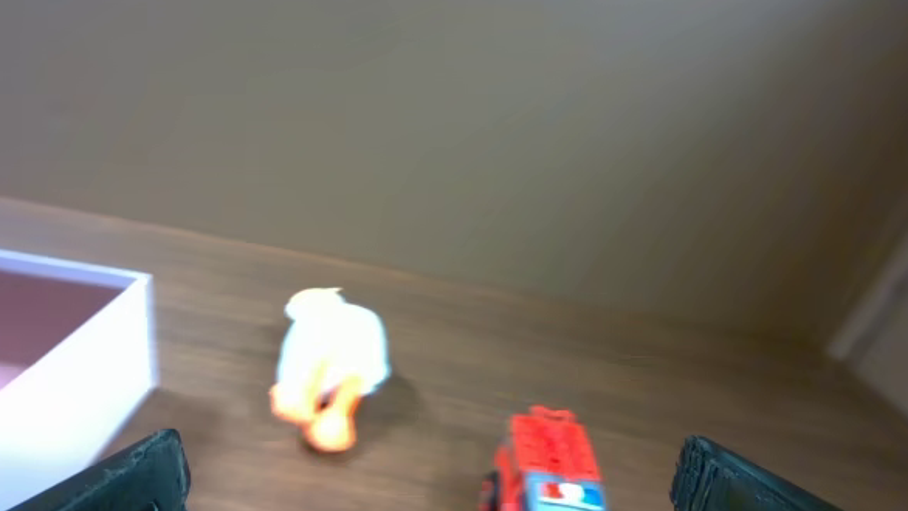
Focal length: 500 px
### Determine if the end effector, advanced 200 mm along its pointing direction, would still be short of the red toy located at <543, 500>.
No.

### Looking down from my wrist, is the red toy located at <543, 500> off to my left?
No.

### What is the vertical displacement of the red toy located at <543, 500> from the gripper axis in the end effector's frame in millimetres? Just the number. Count up as positive.
-138

